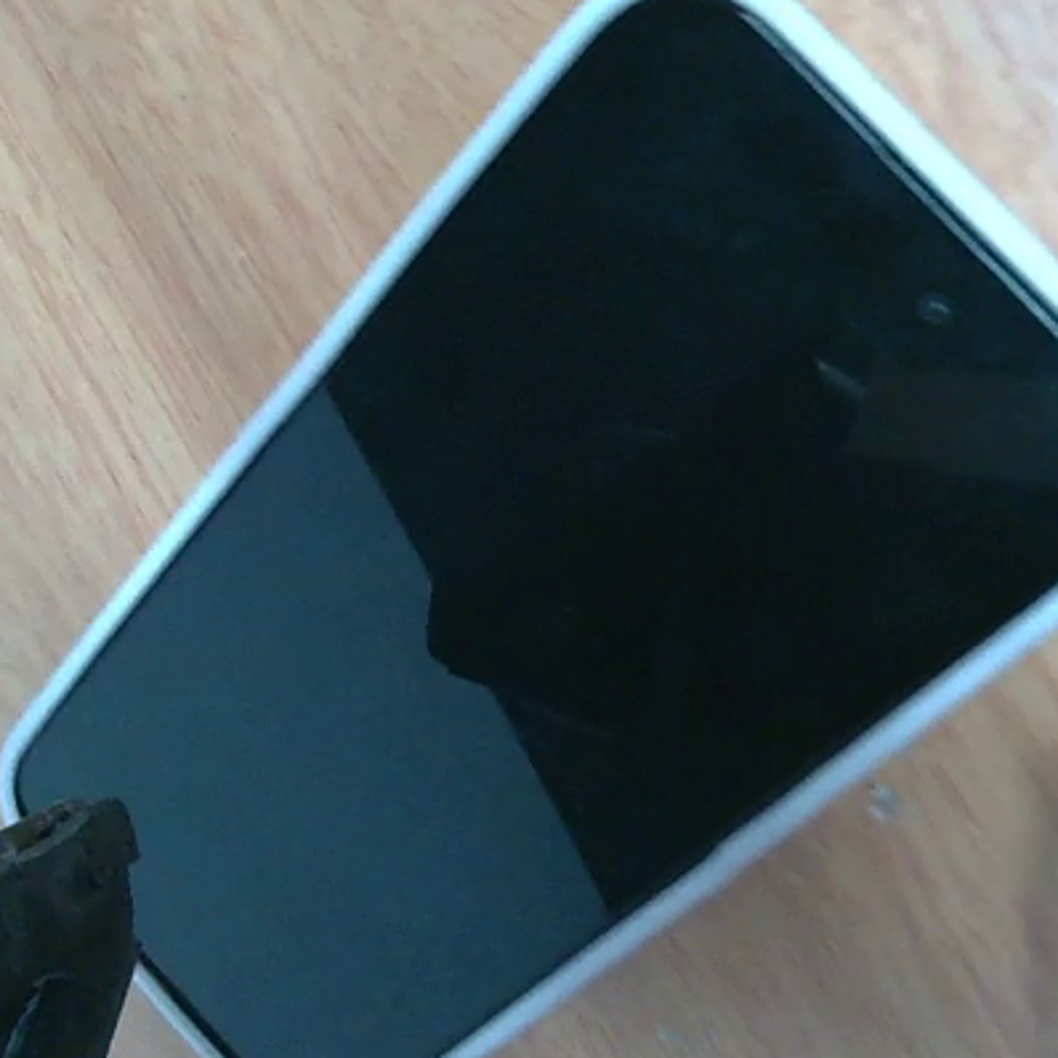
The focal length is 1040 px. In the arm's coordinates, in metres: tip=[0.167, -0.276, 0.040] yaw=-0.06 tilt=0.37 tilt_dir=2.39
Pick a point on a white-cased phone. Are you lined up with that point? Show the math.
White-cased phone: at (599, 535)
Going straight down, the gripper lands at: (697, 737)
Offset right in the picture ≈ -0.012 m
Offset up in the picture ≈ 0.023 m
Picture right, in the arm's axes = (cos(yaw), sin(yaw)) = (cos(-0.06), sin(-0.06)) = (0.998, -0.060)
Picture up, in the arm's axes = (-sin(yaw), cos(yaw)) = (0.060, 0.998)
Move = offset right * picture right + offset up * picture up = -0.012 * (0.998, -0.060) + 0.023 * (0.060, 0.998) = (-0.011, 0.024) m
Goal = tip + move = (0.167, -0.276) + (-0.011, 0.024) = (0.156, -0.252) m
Distance to move = sqrt((-0.011)^2 + 0.024^2) = 0.026 m
Lined up (within 0.02 m)? 0.026 >= 0.02, so no
